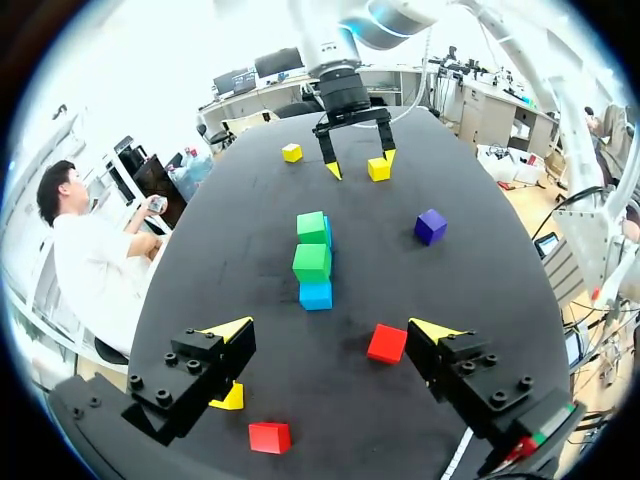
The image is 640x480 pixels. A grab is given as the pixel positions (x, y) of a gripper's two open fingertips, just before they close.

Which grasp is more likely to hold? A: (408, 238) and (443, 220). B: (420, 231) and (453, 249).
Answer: A

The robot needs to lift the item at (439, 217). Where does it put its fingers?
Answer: [[411, 245], [451, 225]]

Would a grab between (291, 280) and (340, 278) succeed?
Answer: Yes

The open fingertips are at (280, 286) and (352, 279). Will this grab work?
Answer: Yes

